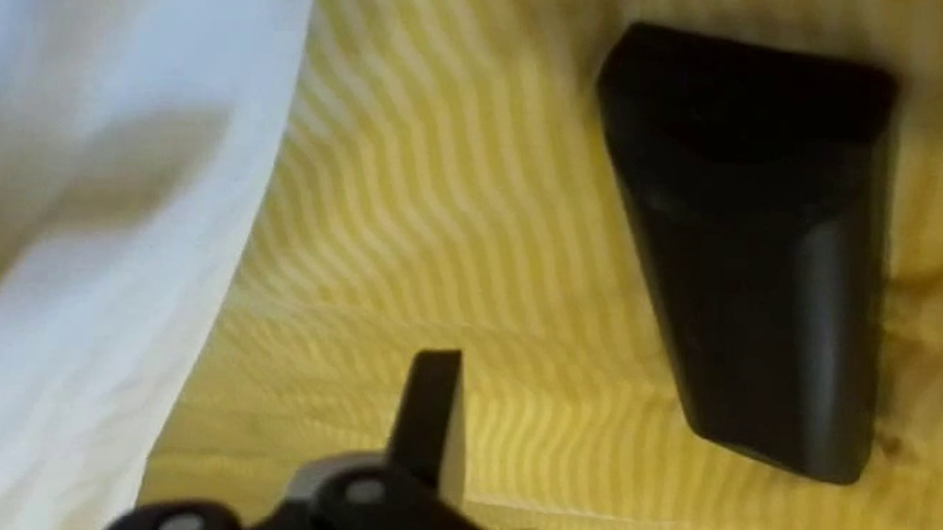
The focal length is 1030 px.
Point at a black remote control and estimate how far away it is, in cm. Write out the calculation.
Pixel: (763, 268)
Edges: (635, 246), (886, 264)
Size in the image = sqrt((886 - 635)^2 + (264 - 246)^2) = 252 px
Real size ≈ 5.0 cm
Distance from the camera = focal length * real size / size in the image = 1030 * 5.0 / 252 = 20.4 cm
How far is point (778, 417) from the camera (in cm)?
26.8
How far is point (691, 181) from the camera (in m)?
0.189
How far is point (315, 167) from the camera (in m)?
0.256
